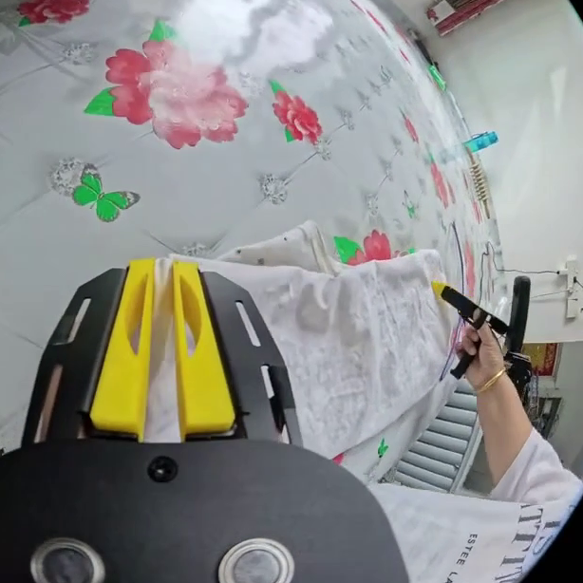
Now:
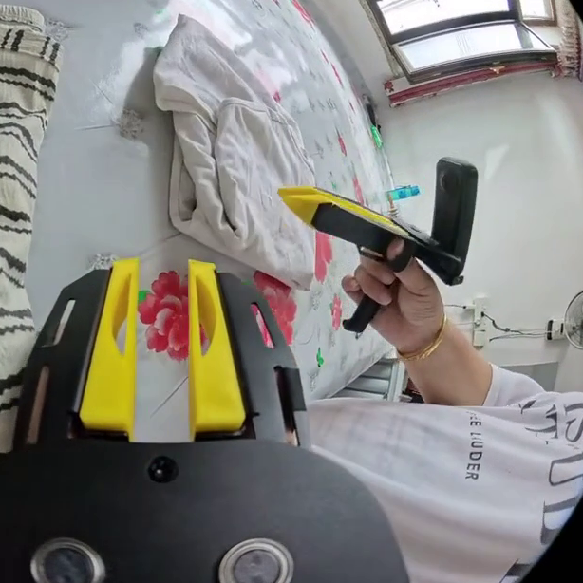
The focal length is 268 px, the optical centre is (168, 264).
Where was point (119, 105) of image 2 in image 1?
hidden
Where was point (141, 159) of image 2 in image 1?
hidden
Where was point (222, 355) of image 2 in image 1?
moved
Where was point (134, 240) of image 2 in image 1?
hidden
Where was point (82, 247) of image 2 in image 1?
hidden
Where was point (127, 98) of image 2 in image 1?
hidden
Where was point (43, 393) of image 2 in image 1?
on the gripper
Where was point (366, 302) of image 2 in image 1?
moved
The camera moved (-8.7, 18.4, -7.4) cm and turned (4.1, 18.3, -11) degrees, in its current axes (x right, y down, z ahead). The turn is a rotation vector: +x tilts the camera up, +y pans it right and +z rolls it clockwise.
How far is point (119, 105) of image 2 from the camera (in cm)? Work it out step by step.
Same point in image 1: hidden, so can't triangulate
Depth by eye ≈ 21.2 cm
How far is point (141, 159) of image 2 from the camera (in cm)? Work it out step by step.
Same point in image 1: hidden, so can't triangulate
Depth by eye ≈ 22.3 cm
